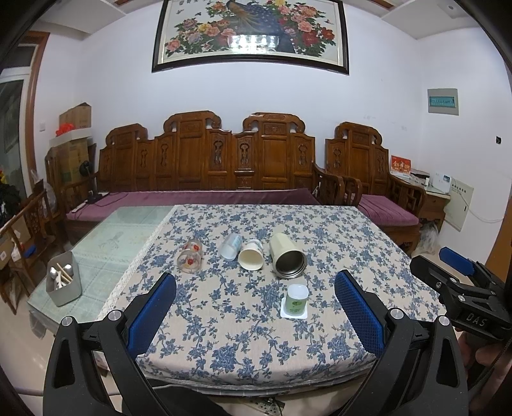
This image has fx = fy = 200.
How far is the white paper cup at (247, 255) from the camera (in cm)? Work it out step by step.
Real span ≈ 7.0 cm
Edge pixels: (238, 256), (263, 254)
Apparent span = sqrt((263 - 238)^2 + (256 - 254)^2) = 25 px
Distance = focal length * real span / apparent span = 200 * 7.0 / 25 = 56.0 cm
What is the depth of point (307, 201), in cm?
139.9
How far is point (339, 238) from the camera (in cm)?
71.3
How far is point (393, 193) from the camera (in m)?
1.519
